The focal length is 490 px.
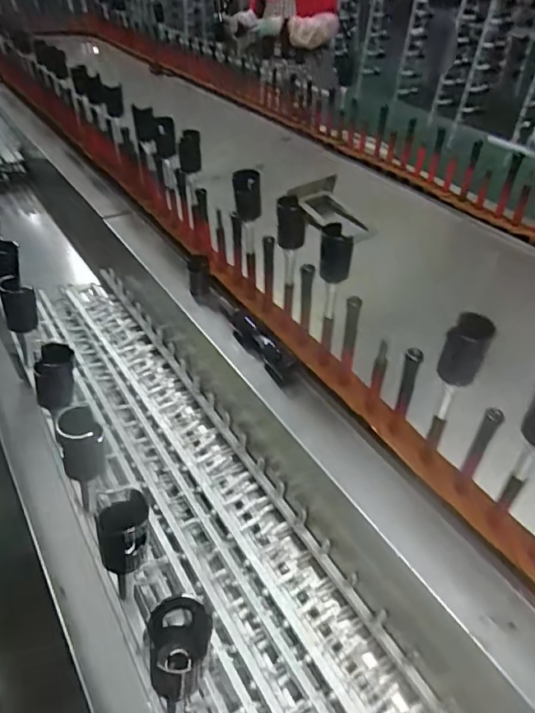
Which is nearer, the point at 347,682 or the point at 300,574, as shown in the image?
the point at 347,682

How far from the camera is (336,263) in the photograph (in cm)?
63.2

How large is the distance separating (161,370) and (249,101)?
4.273ft

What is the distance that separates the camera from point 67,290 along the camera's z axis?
3.660 ft

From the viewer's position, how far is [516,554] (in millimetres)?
546

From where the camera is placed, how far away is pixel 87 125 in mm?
1259

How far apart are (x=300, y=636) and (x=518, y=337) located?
0.835 meters

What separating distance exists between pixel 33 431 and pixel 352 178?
3.265ft

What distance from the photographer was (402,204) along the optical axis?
49.51 inches

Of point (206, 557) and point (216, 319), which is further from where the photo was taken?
point (216, 319)

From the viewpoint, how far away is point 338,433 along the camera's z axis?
770 mm

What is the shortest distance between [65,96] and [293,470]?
1154 millimetres

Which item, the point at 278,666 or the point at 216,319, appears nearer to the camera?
the point at 278,666

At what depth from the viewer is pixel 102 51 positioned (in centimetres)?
208.3

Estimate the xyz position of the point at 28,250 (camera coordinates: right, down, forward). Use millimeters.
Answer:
(-707, -313, 1450)

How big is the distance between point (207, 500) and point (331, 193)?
838 millimetres

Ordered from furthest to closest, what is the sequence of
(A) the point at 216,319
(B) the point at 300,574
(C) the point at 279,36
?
(C) the point at 279,36
(A) the point at 216,319
(B) the point at 300,574

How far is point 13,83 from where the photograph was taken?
152.2 cm

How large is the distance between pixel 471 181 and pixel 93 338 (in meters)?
0.938

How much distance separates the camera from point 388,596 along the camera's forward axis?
689mm

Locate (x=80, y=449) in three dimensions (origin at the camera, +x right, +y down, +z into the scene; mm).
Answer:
(-176, 87, 465)

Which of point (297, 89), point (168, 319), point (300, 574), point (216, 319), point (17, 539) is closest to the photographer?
point (300, 574)

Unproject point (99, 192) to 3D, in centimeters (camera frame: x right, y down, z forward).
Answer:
(-43.7, -42.6, 127.0)
